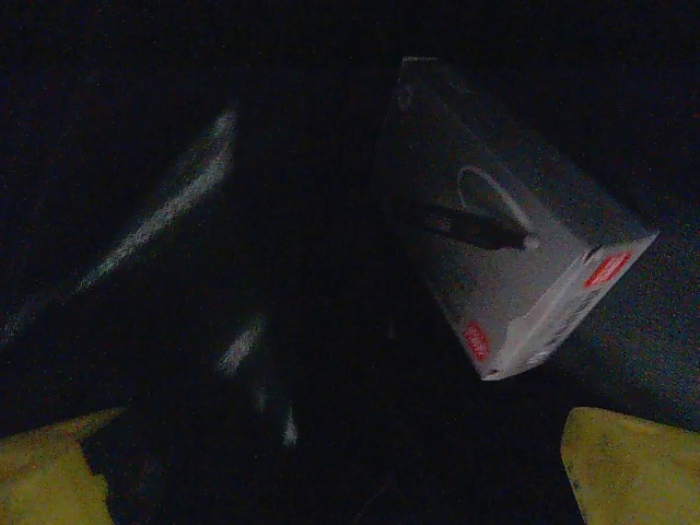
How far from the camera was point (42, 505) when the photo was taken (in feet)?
0.214

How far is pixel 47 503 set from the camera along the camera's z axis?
0.066 metres

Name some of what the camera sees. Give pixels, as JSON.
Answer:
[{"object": "white box", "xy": [513, 263]}]

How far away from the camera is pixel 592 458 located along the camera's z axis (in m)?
0.083

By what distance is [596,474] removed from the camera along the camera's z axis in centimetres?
8.1
